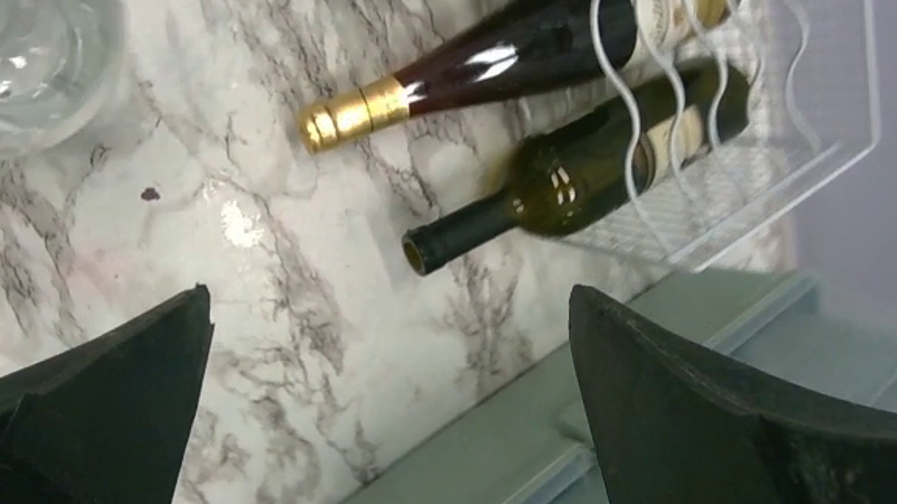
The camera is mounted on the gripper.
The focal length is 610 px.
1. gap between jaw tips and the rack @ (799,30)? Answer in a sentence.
Distance is 434mm.
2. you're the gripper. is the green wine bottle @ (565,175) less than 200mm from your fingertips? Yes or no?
no
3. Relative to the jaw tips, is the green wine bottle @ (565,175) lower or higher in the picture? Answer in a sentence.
The green wine bottle @ (565,175) is higher in the picture.
